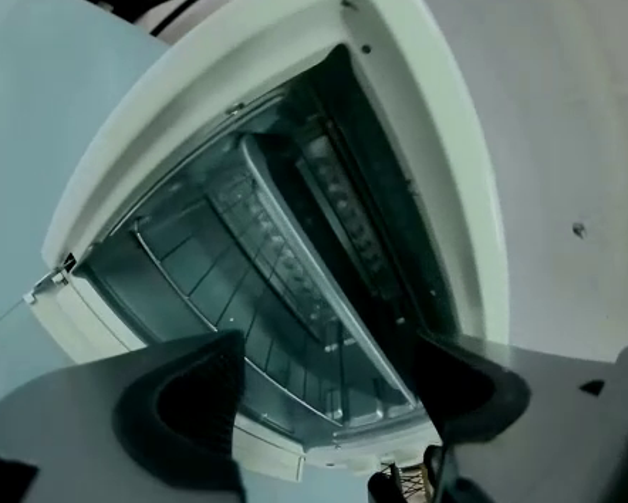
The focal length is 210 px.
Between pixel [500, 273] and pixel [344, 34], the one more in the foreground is pixel [344, 34].
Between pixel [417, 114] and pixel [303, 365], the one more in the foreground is pixel [417, 114].
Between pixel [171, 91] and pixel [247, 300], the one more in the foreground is pixel [171, 91].
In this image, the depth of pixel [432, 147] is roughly 6 centimeters.
